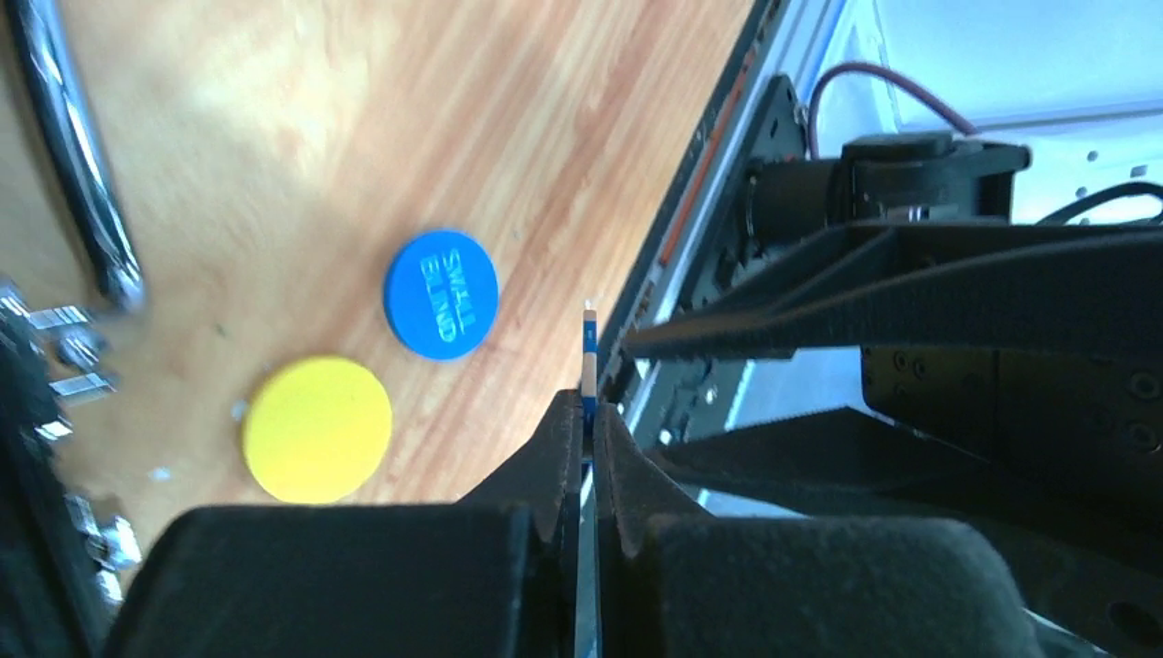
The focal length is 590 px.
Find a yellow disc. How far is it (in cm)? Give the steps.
Location: (317, 428)
Edges: (243, 430), (390, 430)
Size in pixels = 390 - 243 = 147 px
Real size ≈ 4.8 cm
Depth = focal length * real size / size in pixels = 590 * 4.8 / 147 = 19.3 cm
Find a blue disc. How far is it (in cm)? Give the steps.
Location: (442, 288)
Edges: (441, 230), (441, 359)
Size in pixels = 359 - 230 = 129 px
Real size ≈ 5.0 cm
Depth = focal length * real size / size in pixels = 590 * 5.0 / 129 = 22.9 cm
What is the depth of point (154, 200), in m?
0.16
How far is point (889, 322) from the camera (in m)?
0.12
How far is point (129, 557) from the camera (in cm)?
13.5
